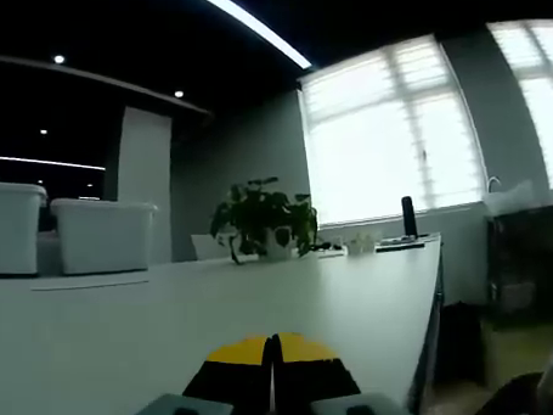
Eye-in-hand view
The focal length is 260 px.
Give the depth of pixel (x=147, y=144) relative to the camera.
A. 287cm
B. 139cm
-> A.
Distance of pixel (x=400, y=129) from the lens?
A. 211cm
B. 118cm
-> A.
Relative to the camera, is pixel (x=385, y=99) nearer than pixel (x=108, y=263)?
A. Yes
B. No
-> B.
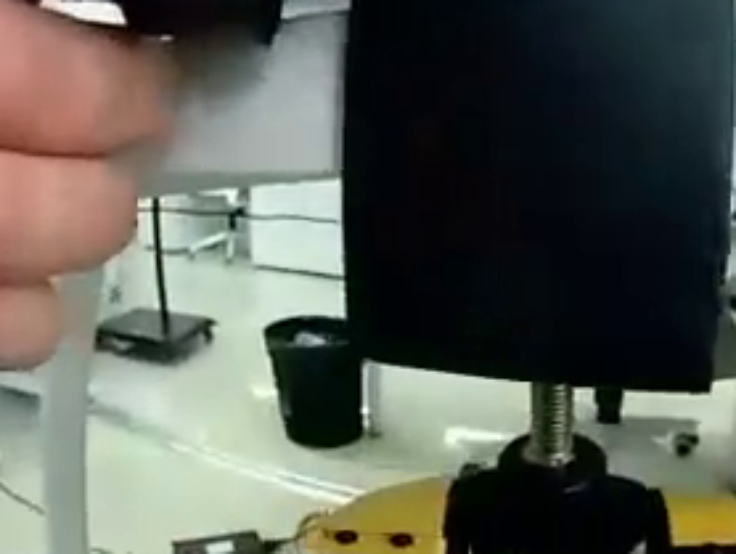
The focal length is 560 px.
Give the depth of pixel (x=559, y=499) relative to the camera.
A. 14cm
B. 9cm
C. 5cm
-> B.
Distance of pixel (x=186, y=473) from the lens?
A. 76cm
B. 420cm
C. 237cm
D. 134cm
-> D.
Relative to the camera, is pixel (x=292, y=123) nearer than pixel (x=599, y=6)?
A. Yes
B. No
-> B.
